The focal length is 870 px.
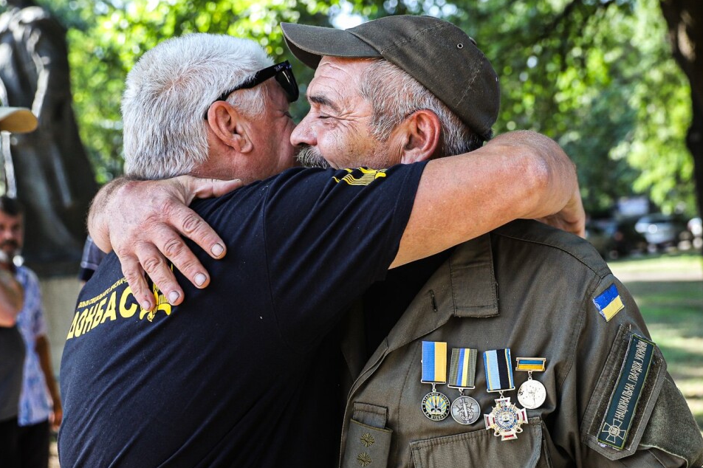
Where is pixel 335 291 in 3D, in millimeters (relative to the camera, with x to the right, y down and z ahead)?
(-29, 105, 1562)

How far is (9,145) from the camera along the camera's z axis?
921 centimetres

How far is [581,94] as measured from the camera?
1259 cm

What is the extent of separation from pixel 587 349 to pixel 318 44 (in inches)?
33.3

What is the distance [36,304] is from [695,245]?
38467 millimetres

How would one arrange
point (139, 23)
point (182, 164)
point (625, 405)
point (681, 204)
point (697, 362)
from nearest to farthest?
point (625, 405) < point (182, 164) < point (139, 23) < point (697, 362) < point (681, 204)

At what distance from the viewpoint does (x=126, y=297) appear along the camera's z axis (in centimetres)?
174

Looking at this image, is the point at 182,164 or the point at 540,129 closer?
the point at 182,164

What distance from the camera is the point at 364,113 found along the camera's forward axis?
1.90 metres

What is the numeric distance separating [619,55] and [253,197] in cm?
2400

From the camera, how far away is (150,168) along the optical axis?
1.95 metres

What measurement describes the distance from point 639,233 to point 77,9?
24.1m

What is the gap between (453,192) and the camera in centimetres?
160

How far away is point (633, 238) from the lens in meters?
36.0

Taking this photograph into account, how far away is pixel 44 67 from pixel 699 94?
7815mm

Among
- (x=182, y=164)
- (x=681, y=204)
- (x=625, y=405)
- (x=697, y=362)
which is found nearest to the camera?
(x=625, y=405)

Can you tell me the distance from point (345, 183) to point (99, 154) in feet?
86.0

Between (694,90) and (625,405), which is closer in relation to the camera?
(625,405)

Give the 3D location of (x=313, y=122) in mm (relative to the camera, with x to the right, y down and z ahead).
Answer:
(-86, -250, 1955)

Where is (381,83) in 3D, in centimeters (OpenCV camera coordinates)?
(6, -32, 188)

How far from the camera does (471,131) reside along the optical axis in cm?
194

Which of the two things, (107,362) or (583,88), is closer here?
(107,362)

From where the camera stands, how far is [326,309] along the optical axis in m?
1.58
